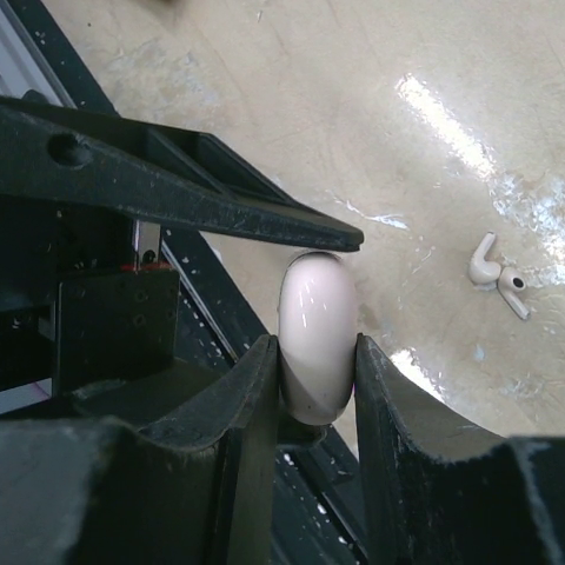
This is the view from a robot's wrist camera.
What is the Euclidean distance from the gripper fingertips to the separate white oval pod at (317, 299)? Around 3 centimeters
